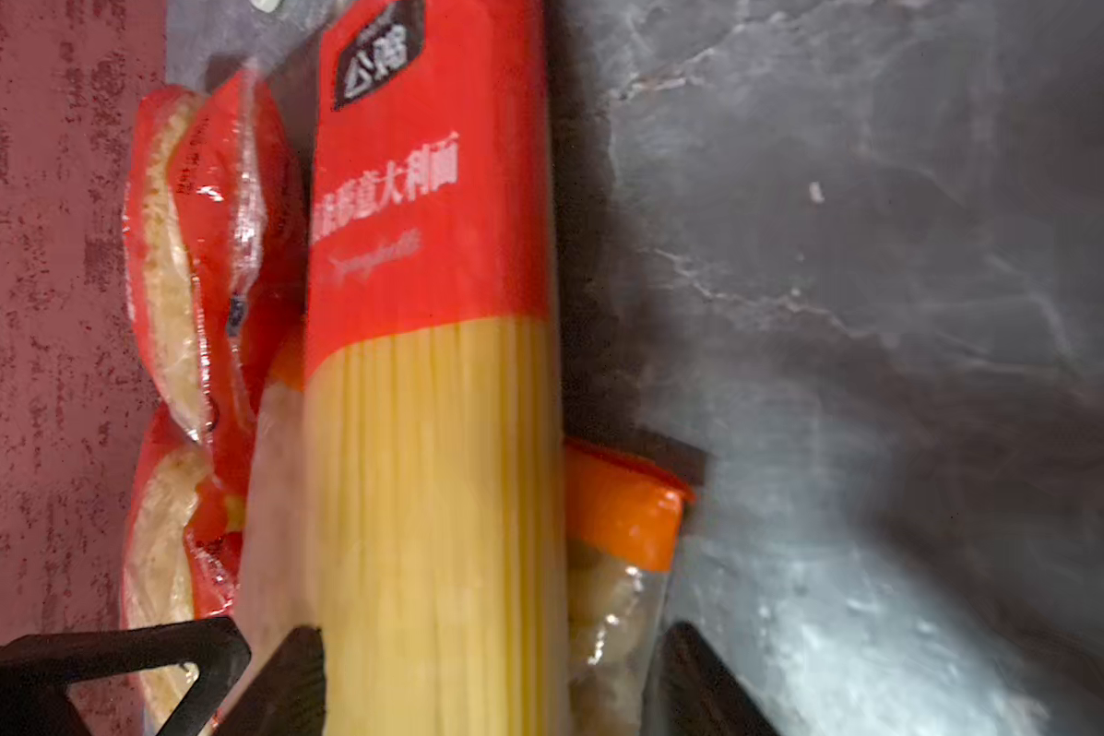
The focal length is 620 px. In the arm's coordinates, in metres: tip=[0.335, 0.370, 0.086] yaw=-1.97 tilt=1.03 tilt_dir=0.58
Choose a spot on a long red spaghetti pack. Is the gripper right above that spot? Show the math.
Long red spaghetti pack: pixel (433, 346)
Where the gripper would land: (704, 573)
Offset right in the image ≈ -0.037 m
Offset up in the image ≈ 0.044 m
Image right, in the arm's axes = (cos(yaw), sin(yaw)) = (cos(-1.97), sin(-1.97)) = (-0.389, -0.921)
Image up, in the arm's axes = (-sin(yaw), cos(yaw)) = (0.921, -0.389)
Move = offset right · image right + offset up · image up = -0.037 · (-0.389, -0.921) + 0.044 · (0.921, -0.389) = (0.055, 0.017) m
Goal = tip + move = (0.335, 0.370) + (0.055, 0.017) = (0.390, 0.387) m
Distance to move = √(0.055² + 0.017²) = 0.058 m
Lined up (within 0.02 m)? 0.058 ≥ 0.02, so no
